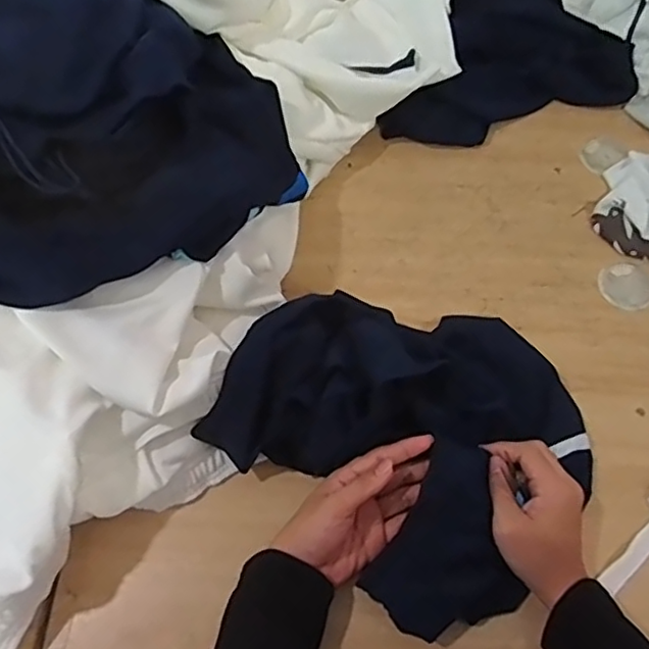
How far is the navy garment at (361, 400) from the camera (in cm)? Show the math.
Edges: (246, 333), (526, 596)
Actual size ≈ 38.3 cm
Apparent size = sqrt((526 - 246)^2 + (596 - 333)^2) = 384 px
Focal length ≈ 630 px
Depth = focal length * actual size / apparent size = 630 * 38.3 / 384 = 62.8 cm
